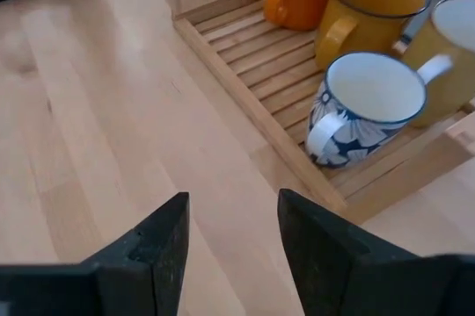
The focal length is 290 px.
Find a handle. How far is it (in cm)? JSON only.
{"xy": [331, 123], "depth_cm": 24.4}
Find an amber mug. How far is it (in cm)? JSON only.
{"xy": [295, 14], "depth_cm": 42.5}
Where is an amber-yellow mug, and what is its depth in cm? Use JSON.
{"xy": [363, 23], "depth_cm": 32.9}
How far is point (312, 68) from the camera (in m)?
0.405
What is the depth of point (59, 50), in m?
0.460
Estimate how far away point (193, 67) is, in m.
0.427
